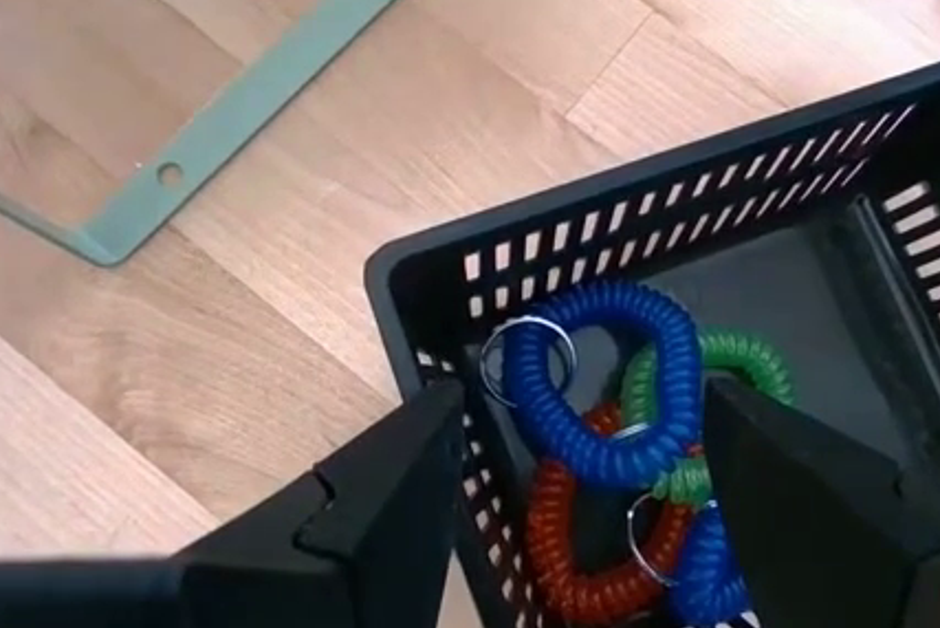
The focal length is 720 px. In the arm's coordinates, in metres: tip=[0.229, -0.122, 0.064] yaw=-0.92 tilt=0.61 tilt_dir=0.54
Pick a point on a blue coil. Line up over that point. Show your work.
Blue coil: pixel (707, 593)
Where the gripper would land: (553, 430)
Offset right in the picture ≈ 0.035 m
Offset up in the picture ≈ -0.035 m
Picture right, in the arm's axes = (cos(yaw), sin(yaw)) = (cos(-0.92), sin(-0.92)) = (0.606, -0.796)
Picture up, in the arm's axes = (-sin(yaw), cos(yaw)) = (0.796, 0.606)
Move = offset right × picture right + offset up × picture up = 0.035 × (0.606, -0.796) + (-0.035) × (0.796, 0.606) = (-0.007, -0.049) m
New position = tip + move = (0.229, -0.122) + (-0.007, -0.049) = (0.222, -0.171) m
Length of the move = √((-0.007)² + (-0.049)²) = 0.049 m
Lined up before the move (within 0.02 m)? 0.049 ≥ 0.02, so no
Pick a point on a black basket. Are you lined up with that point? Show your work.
Black basket: pixel (872, 230)
Where the gripper would land: (553, 430)
Offset right in the picture ≈ 0.097 m
Offset up in the picture ≈ 0.058 m
Picture right, in the arm's axes = (cos(yaw), sin(yaw)) = (cos(-0.92), sin(-0.92)) = (0.606, -0.796)
Picture up, in the arm's axes = (-sin(yaw), cos(yaw)) = (0.796, 0.606)
Move = offset right × picture right + offset up × picture up = 0.097 × (0.606, -0.796) + 0.058 × (0.796, 0.606) = (0.105, -0.042) m
New position = tip + move = (0.229, -0.122) + (0.105, -0.042) = (0.334, -0.164) m
Length of the move = √(0.105² + (-0.042)²) = 0.113 m
Lined up (within 0.02 m)? 0.113 ≥ 0.02, so no
